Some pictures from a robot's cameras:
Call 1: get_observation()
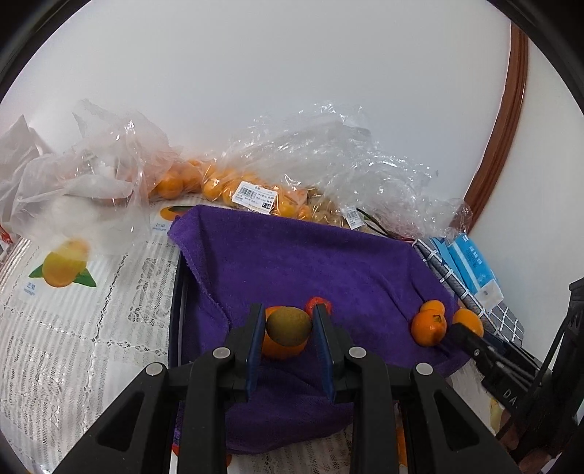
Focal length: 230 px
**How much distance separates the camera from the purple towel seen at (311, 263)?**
26.3 centimetres

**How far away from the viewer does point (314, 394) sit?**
13.4 centimetres

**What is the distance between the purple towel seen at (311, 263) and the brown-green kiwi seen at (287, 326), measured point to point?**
15.1 centimetres

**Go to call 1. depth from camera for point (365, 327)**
20.8 centimetres

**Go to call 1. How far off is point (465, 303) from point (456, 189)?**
43.6 centimetres

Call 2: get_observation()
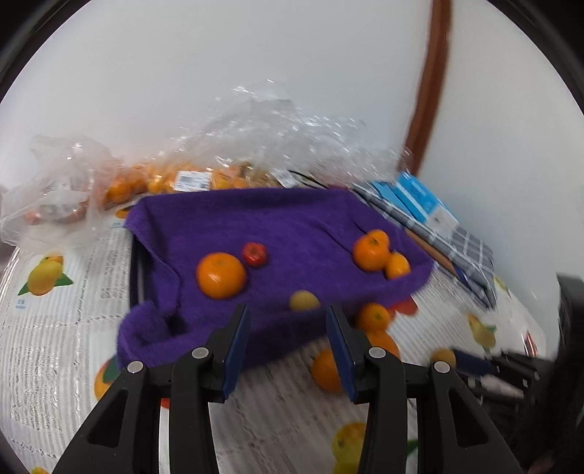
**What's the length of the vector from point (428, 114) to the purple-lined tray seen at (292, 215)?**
61.9 centimetres

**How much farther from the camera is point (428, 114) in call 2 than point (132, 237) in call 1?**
31.2 centimetres

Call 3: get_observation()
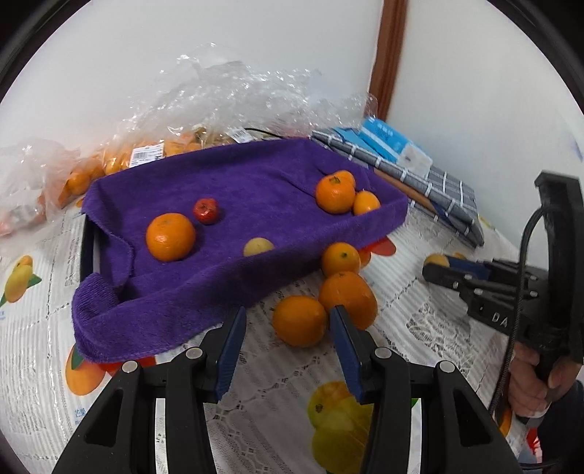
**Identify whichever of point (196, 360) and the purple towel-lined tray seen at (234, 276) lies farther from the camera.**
The purple towel-lined tray seen at (234, 276)

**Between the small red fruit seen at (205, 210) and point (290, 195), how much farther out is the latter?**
6.9 centimetres

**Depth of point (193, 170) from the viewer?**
25.7 centimetres

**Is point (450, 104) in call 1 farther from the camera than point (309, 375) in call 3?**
Yes

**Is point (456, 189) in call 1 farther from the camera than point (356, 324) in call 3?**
Yes

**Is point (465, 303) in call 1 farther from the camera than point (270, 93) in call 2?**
No

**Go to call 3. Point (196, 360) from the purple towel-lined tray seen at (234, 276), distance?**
6.2 centimetres

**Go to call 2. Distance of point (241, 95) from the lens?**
34.7 centimetres

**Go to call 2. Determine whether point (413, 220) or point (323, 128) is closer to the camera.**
Point (413, 220)

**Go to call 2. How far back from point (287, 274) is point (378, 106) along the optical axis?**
26.2 centimetres

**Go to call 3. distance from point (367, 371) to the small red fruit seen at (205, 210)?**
17.5 centimetres

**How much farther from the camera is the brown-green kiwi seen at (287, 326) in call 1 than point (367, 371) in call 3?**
4.7 centimetres

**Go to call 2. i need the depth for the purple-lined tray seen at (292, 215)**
32.3 centimetres

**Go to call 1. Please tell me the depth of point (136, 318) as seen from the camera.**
14.0 centimetres

